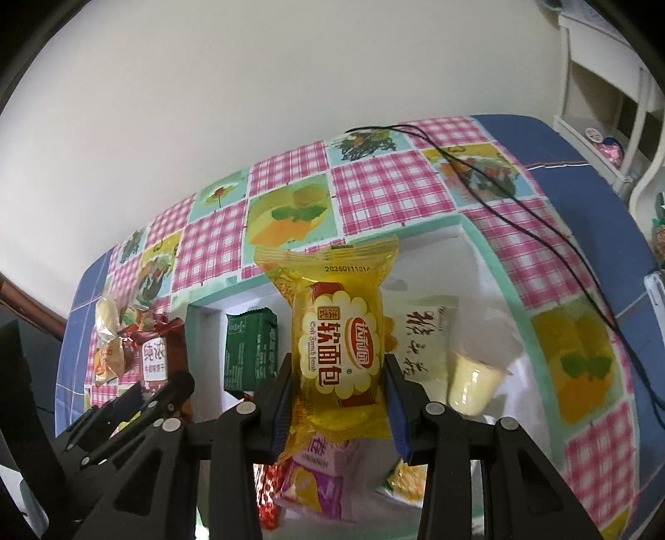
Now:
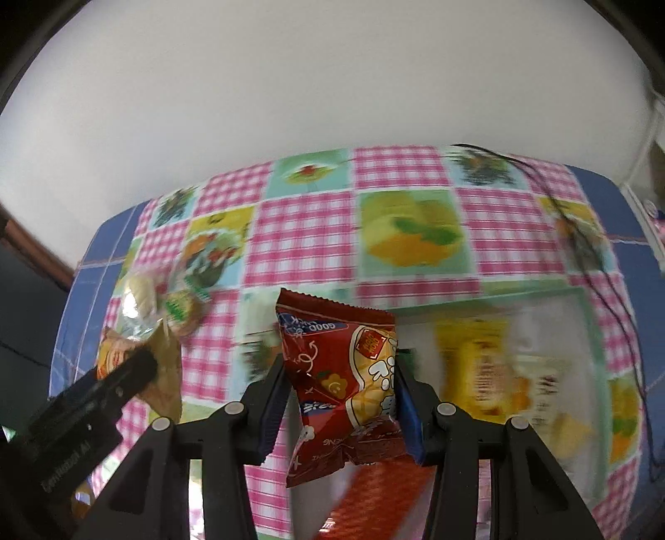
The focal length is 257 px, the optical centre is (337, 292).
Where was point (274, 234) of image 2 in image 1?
[192, 248]
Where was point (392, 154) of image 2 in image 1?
[282, 159]
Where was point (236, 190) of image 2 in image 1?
[171, 221]
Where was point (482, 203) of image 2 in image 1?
[356, 173]
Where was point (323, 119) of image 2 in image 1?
[224, 146]
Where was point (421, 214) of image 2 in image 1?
[295, 200]
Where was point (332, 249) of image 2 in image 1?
[227, 247]
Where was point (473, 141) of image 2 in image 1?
[359, 123]
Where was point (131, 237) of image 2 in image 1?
[106, 276]
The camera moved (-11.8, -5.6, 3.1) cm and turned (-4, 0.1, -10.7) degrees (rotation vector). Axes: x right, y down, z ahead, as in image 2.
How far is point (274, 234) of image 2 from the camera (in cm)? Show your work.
Same point in image 1: (192, 248)
Lens distortion: too large to triangulate
Depth: about 28.2 cm
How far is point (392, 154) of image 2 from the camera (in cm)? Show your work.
Same point in image 1: (282, 159)
Lens distortion: too large to triangulate
Depth: about 30.9 cm
